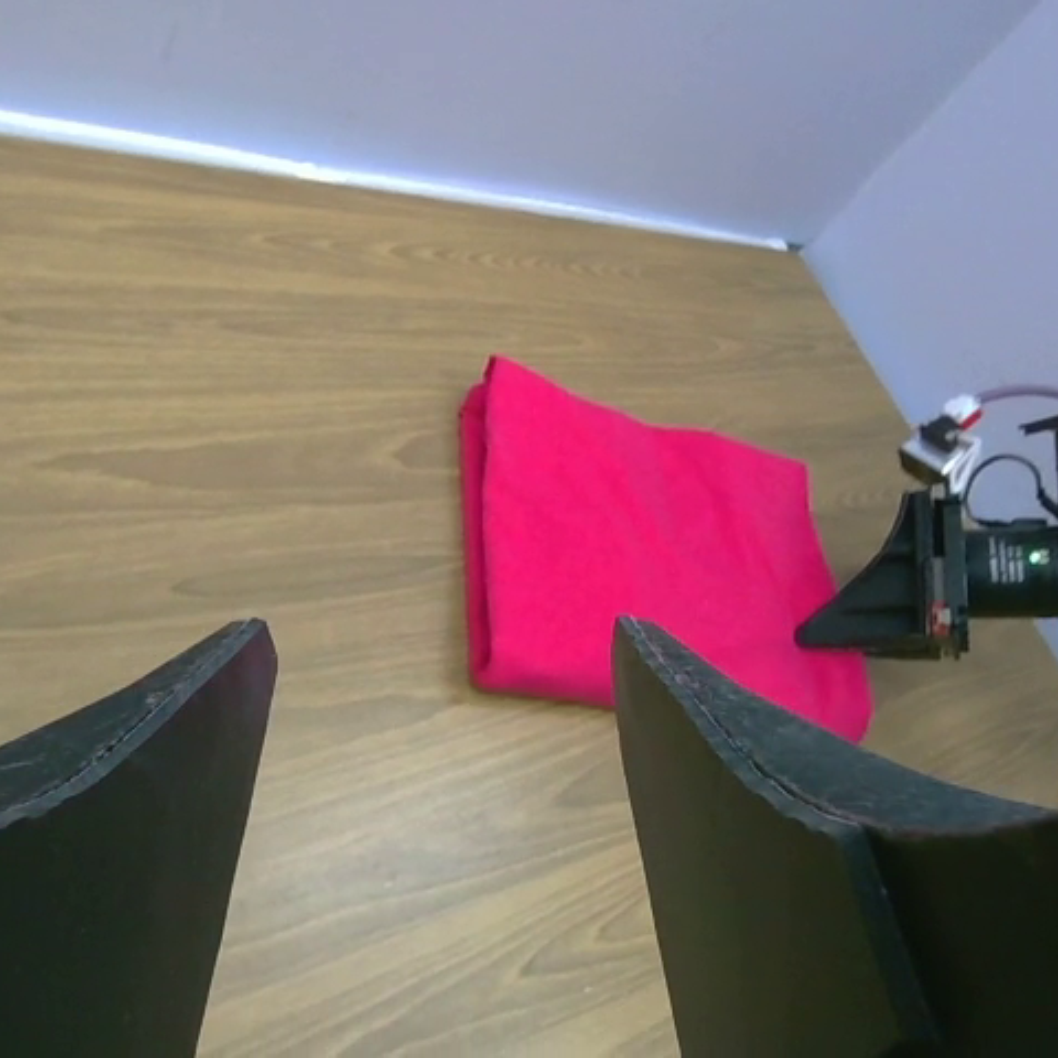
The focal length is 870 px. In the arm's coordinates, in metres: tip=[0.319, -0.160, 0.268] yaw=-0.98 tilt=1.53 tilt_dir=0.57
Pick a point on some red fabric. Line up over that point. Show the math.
Red fabric: at (605, 516)
Where the gripper would land: (185, 938)
Gap right in the picture ≈ 0.200 m
Gap up in the picture ≈ 0.252 m
Picture right, in the arm's axes = (cos(yaw), sin(yaw)) = (cos(-0.98), sin(-0.98)) = (0.557, -0.830)
Picture up, in the arm's axes = (-sin(yaw), cos(yaw)) = (0.830, 0.557)
Move = gap right × picture right + gap up × picture up = 0.200 × (0.557, -0.830) + 0.252 × (0.830, 0.557) = (0.321, -0.026) m
Goal = tip + move = (0.319, -0.160) + (0.321, -0.026) = (0.640, -0.186) m
Length of the move = √(0.321² + (-0.026)²) = 0.322 m
Lined up already (within 0.02 m)? 0.322 ≥ 0.02, so no
